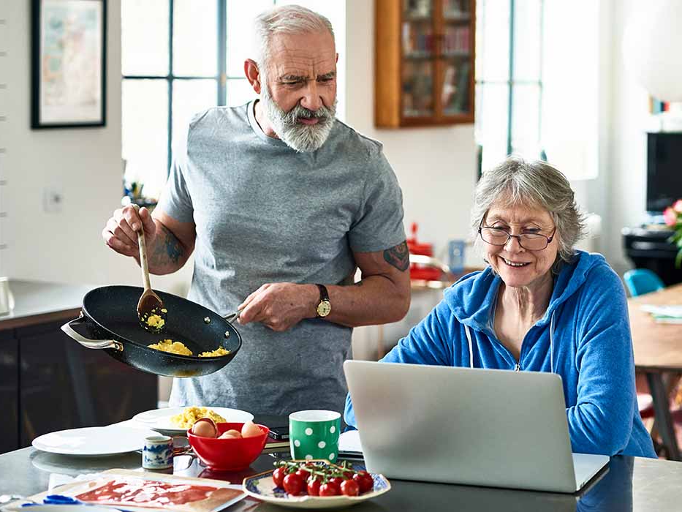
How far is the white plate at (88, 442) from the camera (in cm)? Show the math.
Endpoints: (33, 448), (160, 434)
Physical size ~ 21.6 cm
Size in the image = sqrt((160 - 33)**2 + (448 - 434)**2) = 128 px
Focal length ~ 1390 px
Depth = focal length * physical size / size in the image = 1390 * 21.6 / 128 = 234.6 cm
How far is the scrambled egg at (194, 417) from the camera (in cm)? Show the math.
Endpoints: (170, 423), (220, 414)
Physical size ~ 9.0 cm
Size in the image = sqrt((220 - 170)**2 + (423 - 414)**2) = 51 px
Depth = focal length * physical size / size in the image = 1390 * 9.0 / 51 = 245.3 cm
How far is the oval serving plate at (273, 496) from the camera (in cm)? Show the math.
Endpoints: (241, 487), (390, 489)
Physical size ~ 21.8 cm
Size in the image = sqrt((390 - 241)**2 + (489 - 487)**2) = 149 px
Depth = focal length * physical size / size in the image = 1390 * 21.8 / 149 = 203.4 cm
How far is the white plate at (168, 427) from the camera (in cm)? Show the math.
Endpoints: (126, 421), (254, 417)
Physical size ~ 23.0 cm
Size in the image = sqrt((254 - 126)**2 + (421 - 417)**2) = 128 px
Depth = focal length * physical size / size in the image = 1390 * 23.0 / 128 = 249.8 cm
